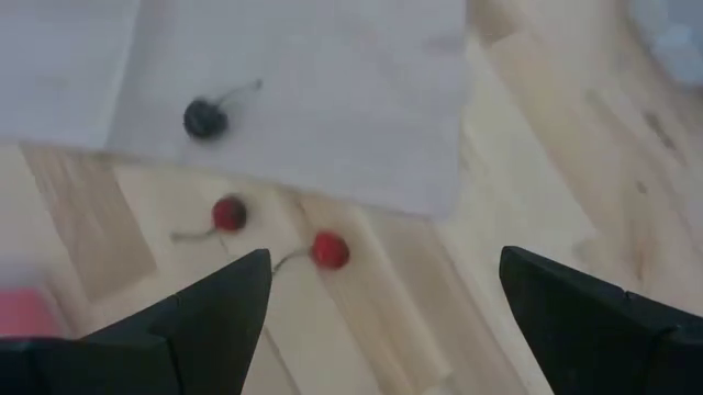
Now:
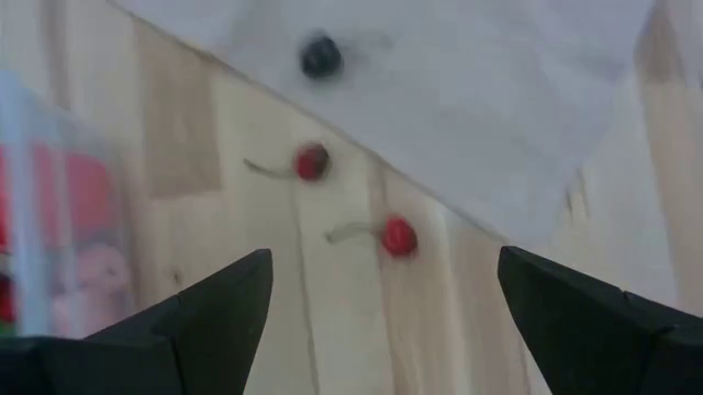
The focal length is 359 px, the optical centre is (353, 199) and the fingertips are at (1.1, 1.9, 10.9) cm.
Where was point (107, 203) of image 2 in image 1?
[49, 324]
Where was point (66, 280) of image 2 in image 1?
out of view
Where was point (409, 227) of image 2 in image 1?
[336, 238]
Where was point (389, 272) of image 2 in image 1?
[334, 285]
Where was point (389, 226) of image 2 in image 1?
[317, 243]
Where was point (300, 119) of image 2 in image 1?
[207, 180]
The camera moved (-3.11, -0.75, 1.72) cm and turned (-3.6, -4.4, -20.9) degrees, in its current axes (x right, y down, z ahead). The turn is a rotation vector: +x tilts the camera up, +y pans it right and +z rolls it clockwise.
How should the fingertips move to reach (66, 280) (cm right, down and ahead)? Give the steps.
Match in image 1: out of view, so can't triangulate
Estimated depth ≈ 15.9 cm
Right of the camera ≈ -12.9 cm
Down from the camera ≈ 3.6 cm
From the fingertips = (right, down, depth) − fingertips = (-12.9, 3.6, 15.9) − (1.1, 1.9, 10.9) = (-14.0, 1.7, 5.0) cm
Between the fingers? no
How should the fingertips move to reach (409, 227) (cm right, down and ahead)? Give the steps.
Match in image 1: (336, 238)
Lens distortion: small
Without the rotation = (336, 238) rotated by (3.6, 4.4, 20.9) degrees = (354, 212)
Disparity in x = 354 − 409 = -55 px
Pixels from centre = 354 − 353 = 1 px
Depth = (focal length × move right − pixels from centre × move ahead) / disparity = (359 × (-3.11) − 1 × 1.72) / (-55) = (-1116.49 − 1.72) / (-55) = -1118.21 / (-55) = 20.3 cm
Right of the camera = (x − centre x) × depth / focal length = (409 − 353) × 20.3 / 359 = 3.2 cm
Down from the camera = (y − centre y) × depth / focal length = (227 − 199) × 20.3 / 359 = 1.6 cm
From the fingertips = (right, down, depth) − fingertips = (3.2, 1.6, 20.3) − (1.1, 1.9, 10.9) = (2.1, -0.3, 9.4) cm
Between the fingers? no
